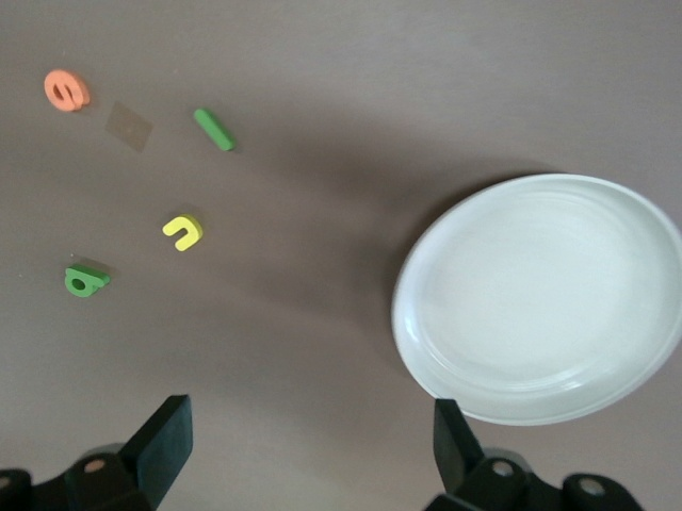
Query: Which of the two, the beige plate seen at (542, 299) or the point at (567, 97), is further from the camera?
Result: That would be the beige plate seen at (542, 299).
Query: What is the Euclidean distance between the beige plate seen at (542, 299) and the point at (646, 362) (cm)?
Result: Approximately 8.5 cm.
Query: Guess how far the point at (421, 402) is from the lens. (Unit: cm)
Result: 35.2 cm.
Query: What depth would a depth sensor at the camera report for the point at (317, 369) (cm)?
Result: 35.0 cm.
Query: How far does the camera sit from the point at (646, 362) (cm)?
Result: It's roughly 29.5 cm from the lens.
Query: depth from camera for the point at (571, 25)
(Unit: cm)
Result: 24.0 cm.
Query: How far from the camera would you say the point at (33, 333) is (cm)?
Result: I'd say 36.5 cm.
